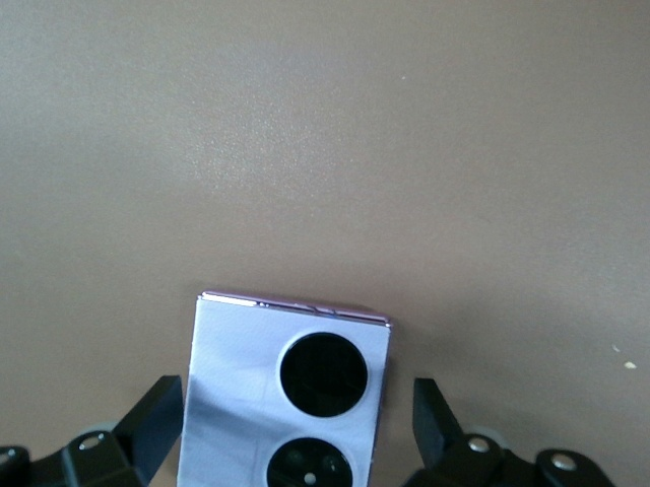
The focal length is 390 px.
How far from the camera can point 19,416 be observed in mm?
171

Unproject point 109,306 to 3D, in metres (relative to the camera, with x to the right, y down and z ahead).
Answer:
(-0.094, 0.027, 0.168)

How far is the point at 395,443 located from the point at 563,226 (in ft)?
0.365

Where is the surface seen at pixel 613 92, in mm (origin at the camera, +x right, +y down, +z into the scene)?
(112, -60, 153)

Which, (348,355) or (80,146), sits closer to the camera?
(348,355)

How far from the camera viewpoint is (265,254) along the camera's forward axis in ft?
0.535

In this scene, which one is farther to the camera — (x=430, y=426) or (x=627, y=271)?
(x=627, y=271)

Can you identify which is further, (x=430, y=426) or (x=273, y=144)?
(x=273, y=144)

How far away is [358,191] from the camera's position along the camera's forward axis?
160 mm

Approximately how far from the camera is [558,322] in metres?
0.156

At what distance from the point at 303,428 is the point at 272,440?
1.3cm

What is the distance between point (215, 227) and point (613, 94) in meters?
0.168

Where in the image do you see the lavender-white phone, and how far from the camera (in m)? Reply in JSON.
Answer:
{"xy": [285, 390], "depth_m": 0.145}

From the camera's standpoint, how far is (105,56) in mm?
165

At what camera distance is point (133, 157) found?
0.166 metres

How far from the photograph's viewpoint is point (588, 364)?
0.156 m

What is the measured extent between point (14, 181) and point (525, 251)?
218 mm

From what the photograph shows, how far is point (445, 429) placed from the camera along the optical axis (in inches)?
4.51
